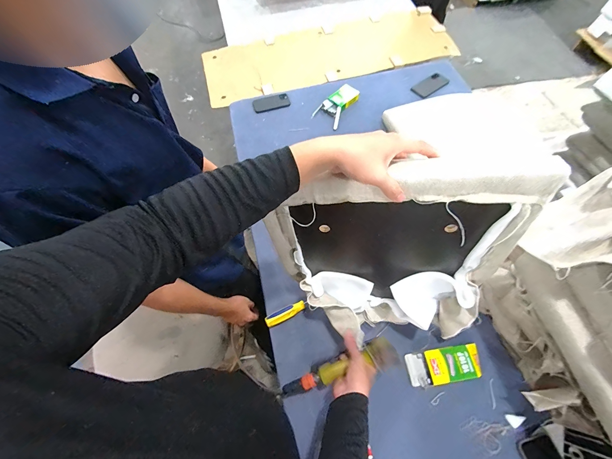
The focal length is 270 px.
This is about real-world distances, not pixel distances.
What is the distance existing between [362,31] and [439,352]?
1496 mm

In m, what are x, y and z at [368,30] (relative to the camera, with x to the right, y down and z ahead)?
(0.321, -1.018, 1.404)

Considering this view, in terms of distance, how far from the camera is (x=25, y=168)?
0.921 feet

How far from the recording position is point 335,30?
1383mm

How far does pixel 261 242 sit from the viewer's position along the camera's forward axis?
83.3 centimetres

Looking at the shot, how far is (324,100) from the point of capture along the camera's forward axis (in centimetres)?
111.1

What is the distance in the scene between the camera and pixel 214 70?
51.11 inches

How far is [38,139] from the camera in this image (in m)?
0.282

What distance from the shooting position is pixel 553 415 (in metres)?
0.623

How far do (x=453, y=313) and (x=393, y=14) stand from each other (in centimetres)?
152.9

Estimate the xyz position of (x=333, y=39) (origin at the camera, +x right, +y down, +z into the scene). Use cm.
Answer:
(13.5, -94.6, 137.1)

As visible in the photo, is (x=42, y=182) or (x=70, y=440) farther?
(x=42, y=182)

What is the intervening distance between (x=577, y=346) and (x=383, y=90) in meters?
1.031

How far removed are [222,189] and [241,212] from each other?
0.040 m

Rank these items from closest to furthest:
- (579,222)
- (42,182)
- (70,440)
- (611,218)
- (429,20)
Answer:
(70,440) → (42,182) → (611,218) → (579,222) → (429,20)

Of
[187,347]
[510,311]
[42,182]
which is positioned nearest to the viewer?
[42,182]

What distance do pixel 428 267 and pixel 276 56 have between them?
1.217 metres

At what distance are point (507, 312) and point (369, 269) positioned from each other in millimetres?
346

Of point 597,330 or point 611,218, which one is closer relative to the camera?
point 611,218

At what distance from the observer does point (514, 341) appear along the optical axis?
2.199 ft

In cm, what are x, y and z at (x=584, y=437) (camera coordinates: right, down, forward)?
(59.6, 44.5, 58.8)

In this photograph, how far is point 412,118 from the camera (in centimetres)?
104.2

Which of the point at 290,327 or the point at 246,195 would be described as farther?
the point at 290,327
